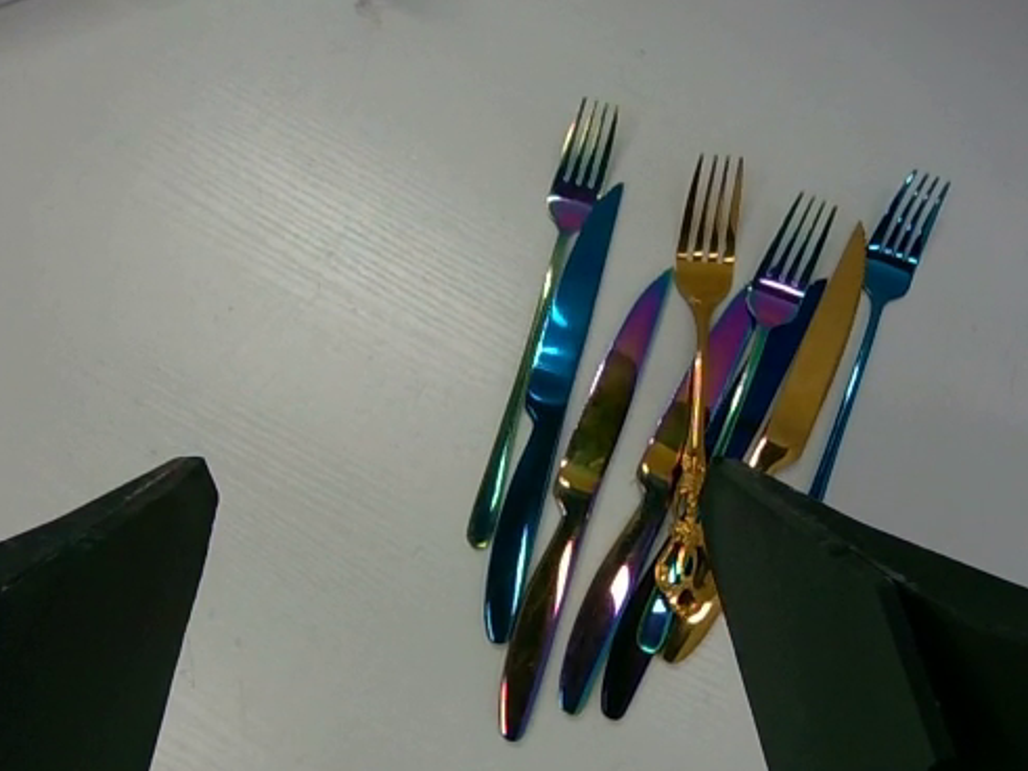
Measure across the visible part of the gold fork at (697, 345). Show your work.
Real size: about 20.7 cm
Edges: (672, 609), (715, 159)
Size in pixels = sqrt((715 - 672)^2 + (609 - 159)^2) = 452 px
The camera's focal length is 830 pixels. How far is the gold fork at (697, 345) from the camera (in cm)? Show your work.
Distance from the camera = focal length * real size / size in pixels = 830 * 20.7 / 452 = 38.0 cm
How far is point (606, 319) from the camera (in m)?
0.38
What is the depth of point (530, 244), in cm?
38.6
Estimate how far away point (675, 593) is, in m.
0.34
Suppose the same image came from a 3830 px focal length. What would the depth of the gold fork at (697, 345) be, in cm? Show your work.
Distance from the camera = focal length * real size / size in pixels = 3830 * 20.7 / 452 = 175.4 cm
